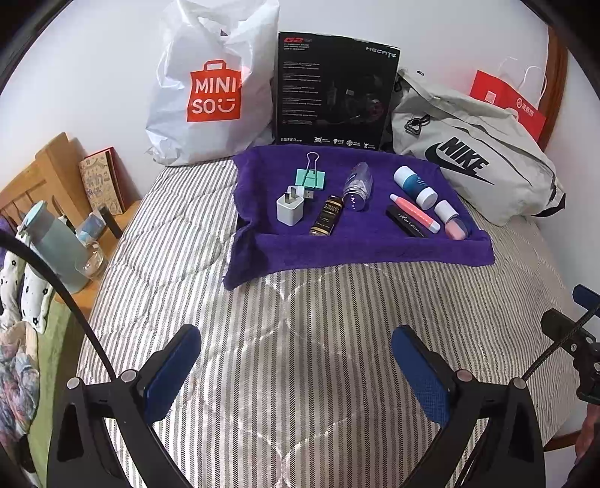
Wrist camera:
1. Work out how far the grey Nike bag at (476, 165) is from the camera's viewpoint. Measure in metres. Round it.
0.29 metres.
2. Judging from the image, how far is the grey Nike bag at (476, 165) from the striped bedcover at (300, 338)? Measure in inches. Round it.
16 inches.
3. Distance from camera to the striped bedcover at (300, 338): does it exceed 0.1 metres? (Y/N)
Y.
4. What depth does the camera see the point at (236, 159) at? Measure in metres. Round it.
0.33 metres.
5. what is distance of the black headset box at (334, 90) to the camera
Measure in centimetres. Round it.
32 centimetres.
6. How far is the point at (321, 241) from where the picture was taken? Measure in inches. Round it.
9 inches.
